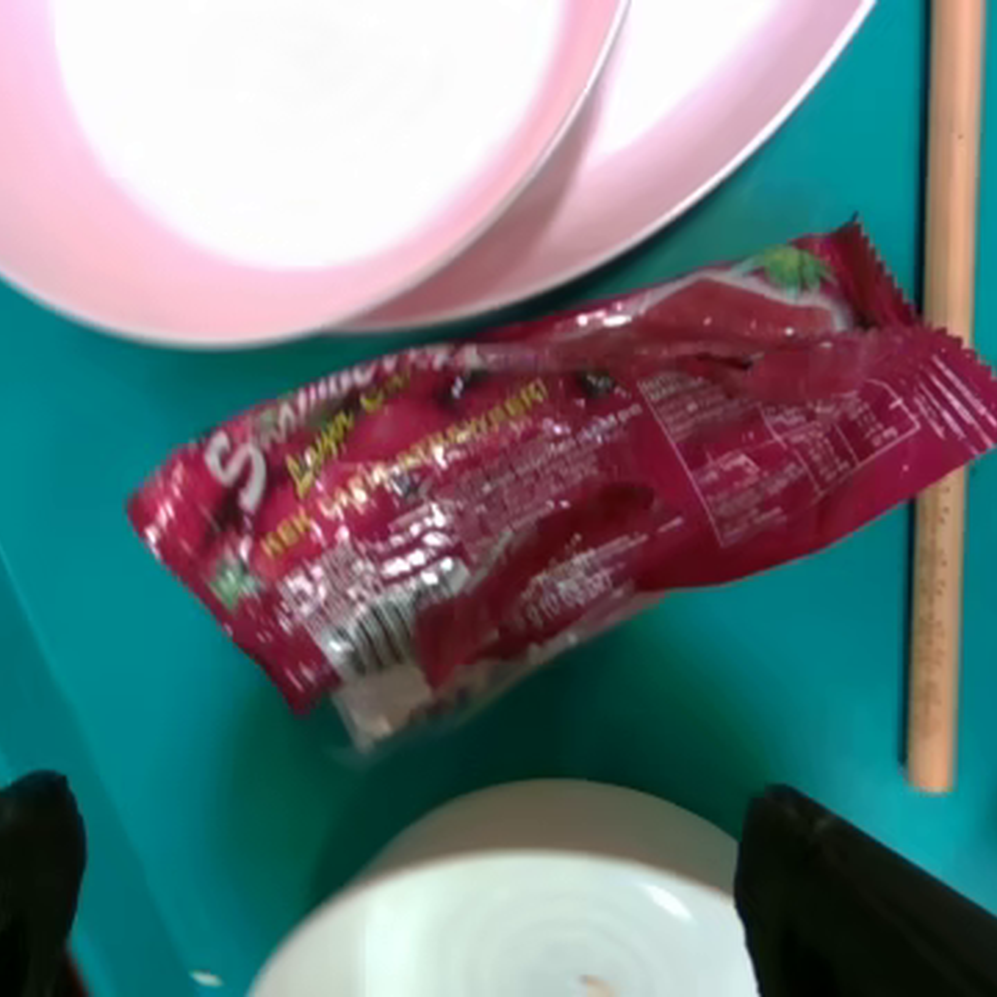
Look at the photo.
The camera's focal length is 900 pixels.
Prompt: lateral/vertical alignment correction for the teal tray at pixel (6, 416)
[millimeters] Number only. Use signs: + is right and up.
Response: (-88, +3)

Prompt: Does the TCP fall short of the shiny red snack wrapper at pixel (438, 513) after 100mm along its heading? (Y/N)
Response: N.

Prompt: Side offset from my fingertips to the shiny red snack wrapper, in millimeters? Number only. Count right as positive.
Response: +5

